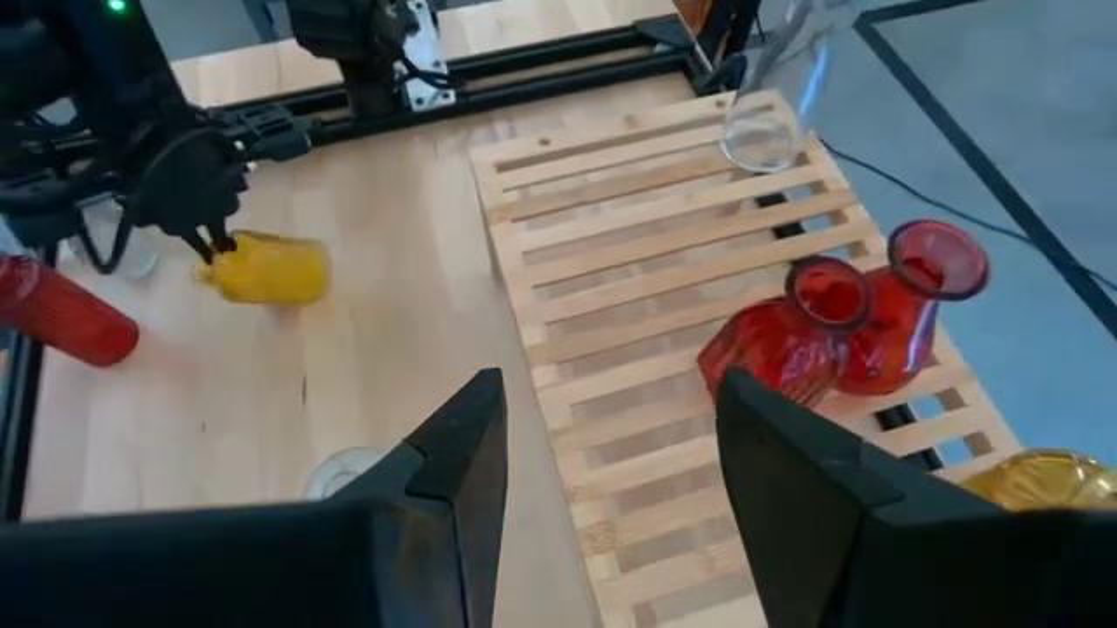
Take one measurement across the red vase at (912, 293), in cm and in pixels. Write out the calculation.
Actual span ≈ 10.1 cm
Edge pixels: (839, 389), (961, 230)
Apparent span = √((961 − 839)² + (389 − 230)²) = 200 px
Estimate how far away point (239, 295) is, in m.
0.464
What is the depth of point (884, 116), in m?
1.792
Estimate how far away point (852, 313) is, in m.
0.235
